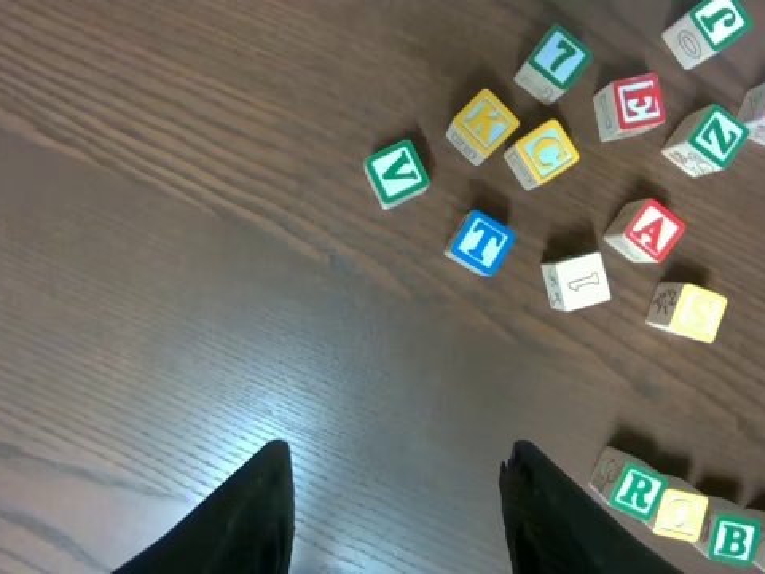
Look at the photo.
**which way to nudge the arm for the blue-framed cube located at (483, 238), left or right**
right

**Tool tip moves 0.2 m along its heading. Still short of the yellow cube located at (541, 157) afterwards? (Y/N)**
Y

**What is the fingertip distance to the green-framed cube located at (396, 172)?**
approximately 0.232 m

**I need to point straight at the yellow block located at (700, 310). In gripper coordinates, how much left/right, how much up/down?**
right 0.188 m, then down 0.079 m

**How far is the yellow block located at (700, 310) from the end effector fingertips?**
approximately 0.290 m

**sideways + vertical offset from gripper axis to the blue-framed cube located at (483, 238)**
right 0.053 m, then down 0.037 m

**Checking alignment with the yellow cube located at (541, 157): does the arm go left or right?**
right

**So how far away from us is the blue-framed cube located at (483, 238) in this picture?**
approximately 0.308 m

